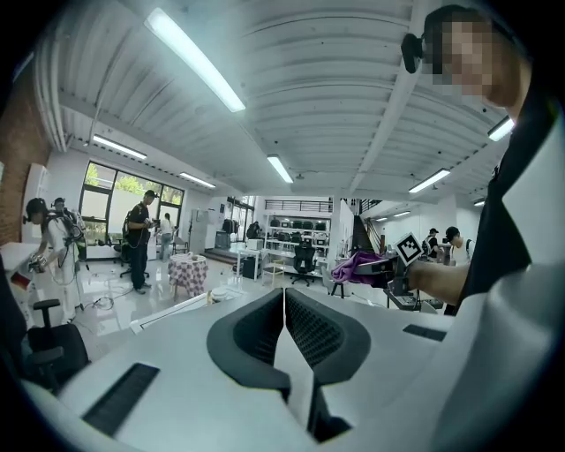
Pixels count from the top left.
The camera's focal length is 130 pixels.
Check whether the distance from the camera to the cloth seen at (357, 263) is below 0.8m.
Yes
Can you see whether the spot at (309, 184) or the spot at (287, 110) is farther from the camera?
The spot at (309, 184)
What depth does the camera see the spot at (401, 193) at in metres?
~4.07m
